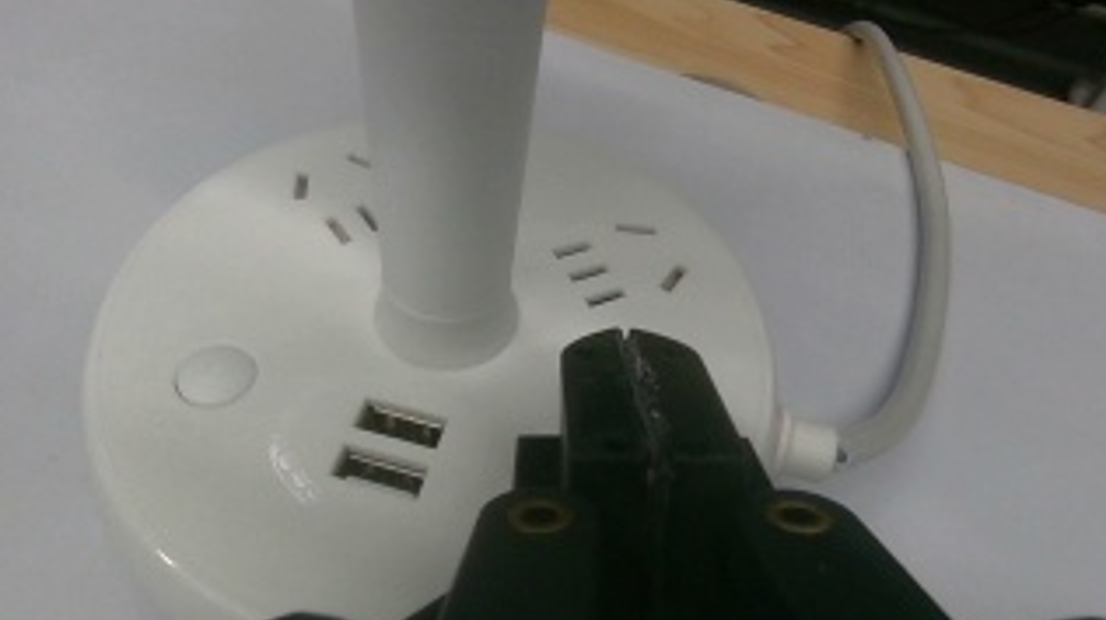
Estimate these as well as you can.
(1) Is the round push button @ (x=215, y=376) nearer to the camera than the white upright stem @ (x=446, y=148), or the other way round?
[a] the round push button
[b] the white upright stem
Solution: [b]
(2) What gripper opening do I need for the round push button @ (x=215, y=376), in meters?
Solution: 0.012m
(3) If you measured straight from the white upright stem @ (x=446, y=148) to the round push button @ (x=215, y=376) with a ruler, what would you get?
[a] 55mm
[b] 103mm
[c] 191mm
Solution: [a]
